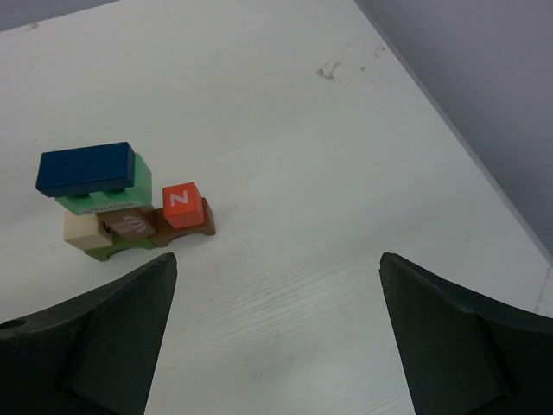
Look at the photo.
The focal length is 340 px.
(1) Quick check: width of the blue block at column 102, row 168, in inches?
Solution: Maybe 1.2 in.
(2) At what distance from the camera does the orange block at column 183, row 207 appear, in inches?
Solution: Approximately 11.5 in.
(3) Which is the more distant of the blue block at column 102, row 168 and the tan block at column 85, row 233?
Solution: The tan block, by depth.
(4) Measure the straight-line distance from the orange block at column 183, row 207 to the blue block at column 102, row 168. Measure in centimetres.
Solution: Somewhere around 7.4 cm.
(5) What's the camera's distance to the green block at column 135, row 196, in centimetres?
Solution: The camera is 25.7 cm from the green block at column 135, row 196.
